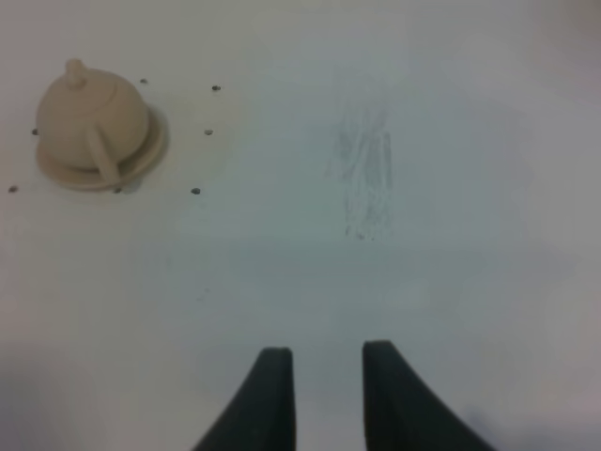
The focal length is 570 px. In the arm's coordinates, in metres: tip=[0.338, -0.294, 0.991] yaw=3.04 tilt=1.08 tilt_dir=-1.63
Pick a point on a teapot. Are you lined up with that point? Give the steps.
Teapot: at (90, 120)
Going straight down, the gripper lands: below the picture
Gap right in the picture: about -0.169 m
Gap up in the picture: about 0.295 m
Picture right, in the arm's axes = (cos(yaw), sin(yaw)) = (cos(3.04), sin(3.04)) = (-0.995, 0.101)
Picture up, in the arm's axes = (-sin(yaw), cos(yaw)) = (-0.101, -0.995)
Move = gap right * picture right + gap up * picture up = -0.169 * (-0.995, 0.101) + 0.295 * (-0.101, -0.995) = (0.138, -0.311) m
New position = tip + move = (0.338, -0.294) + (0.138, -0.311) = (0.476, -0.605) m
Length of the move = sqrt(0.138^2 + (-0.311)^2) = 0.340 m
Lined up (within 0.02 m)? 0.340 >= 0.02, so no
